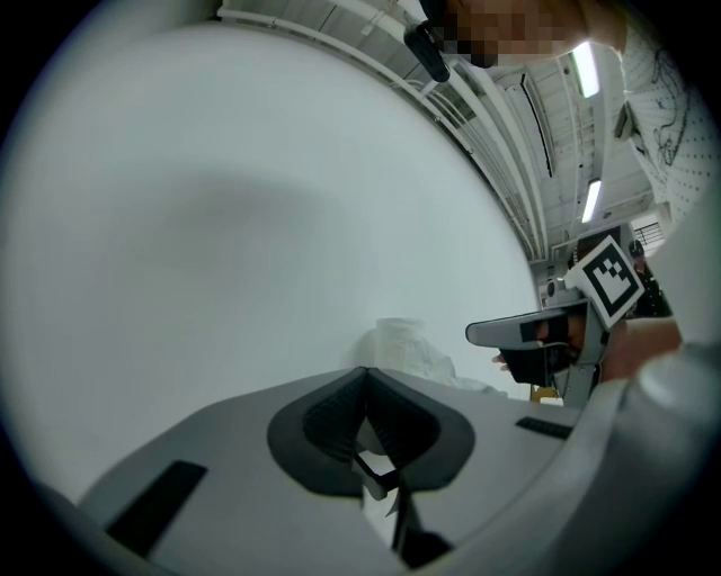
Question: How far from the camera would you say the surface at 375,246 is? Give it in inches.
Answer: Somewhere near 9.8 inches.

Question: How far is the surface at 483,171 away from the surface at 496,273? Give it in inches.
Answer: Around 42.3 inches.

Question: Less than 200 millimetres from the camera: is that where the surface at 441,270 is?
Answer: no

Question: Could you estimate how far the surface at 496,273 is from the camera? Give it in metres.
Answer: Approximately 0.655 metres.

